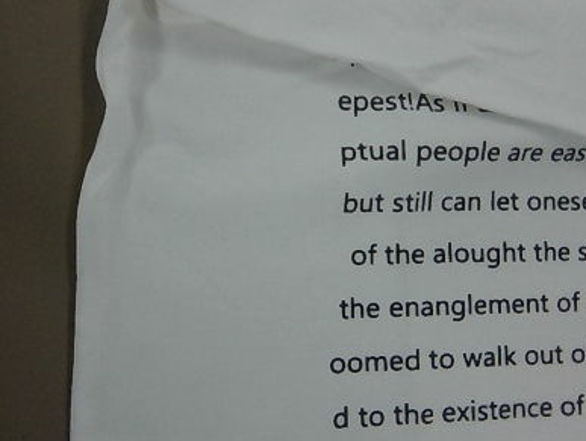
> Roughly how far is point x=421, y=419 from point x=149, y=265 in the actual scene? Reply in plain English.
They're about 132 millimetres apart.
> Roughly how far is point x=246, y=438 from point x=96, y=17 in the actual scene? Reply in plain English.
They're about 181 millimetres apart.
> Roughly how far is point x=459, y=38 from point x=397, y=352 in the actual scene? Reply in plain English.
They're about 140 millimetres apart.
